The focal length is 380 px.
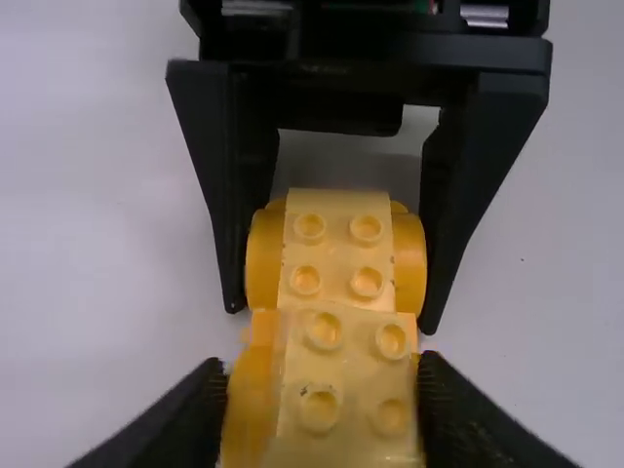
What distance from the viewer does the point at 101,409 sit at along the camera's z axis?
0.125 metres

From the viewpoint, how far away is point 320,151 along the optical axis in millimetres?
176

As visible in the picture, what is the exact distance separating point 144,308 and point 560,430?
0.150 meters

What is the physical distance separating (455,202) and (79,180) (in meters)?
0.157

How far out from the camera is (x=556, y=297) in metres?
0.146

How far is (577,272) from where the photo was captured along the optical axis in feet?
0.495

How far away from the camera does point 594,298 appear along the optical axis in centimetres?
14.6

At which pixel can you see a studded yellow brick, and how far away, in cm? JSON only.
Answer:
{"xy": [336, 391], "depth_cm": 8.2}

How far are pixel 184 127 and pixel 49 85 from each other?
140 mm

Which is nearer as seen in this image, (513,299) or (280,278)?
(280,278)

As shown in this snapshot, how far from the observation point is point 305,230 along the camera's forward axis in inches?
4.35

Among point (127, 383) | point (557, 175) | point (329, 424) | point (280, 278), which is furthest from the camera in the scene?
point (557, 175)

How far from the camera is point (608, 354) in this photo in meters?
0.136

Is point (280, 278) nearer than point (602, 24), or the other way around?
point (280, 278)

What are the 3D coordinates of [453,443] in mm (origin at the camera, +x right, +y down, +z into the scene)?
(24, 36, 67)

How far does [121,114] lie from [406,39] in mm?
148

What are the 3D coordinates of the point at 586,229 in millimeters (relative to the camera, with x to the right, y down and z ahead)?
(113, -3, 160)

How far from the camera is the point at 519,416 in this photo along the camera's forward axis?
12.6 centimetres
